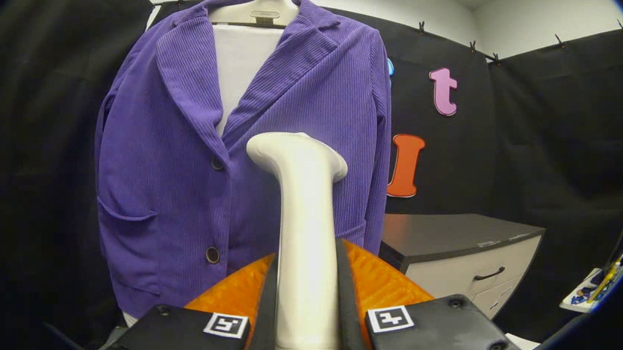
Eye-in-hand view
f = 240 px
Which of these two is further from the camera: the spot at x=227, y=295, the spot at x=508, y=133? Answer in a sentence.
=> The spot at x=508, y=133 is the more distant one.
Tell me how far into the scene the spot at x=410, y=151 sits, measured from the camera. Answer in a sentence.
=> The depth is 104.1 cm.
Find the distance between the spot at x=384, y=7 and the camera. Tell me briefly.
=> Somewhere near 162.5 cm.
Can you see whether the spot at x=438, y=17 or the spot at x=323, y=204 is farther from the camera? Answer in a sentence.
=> It's the spot at x=438, y=17.
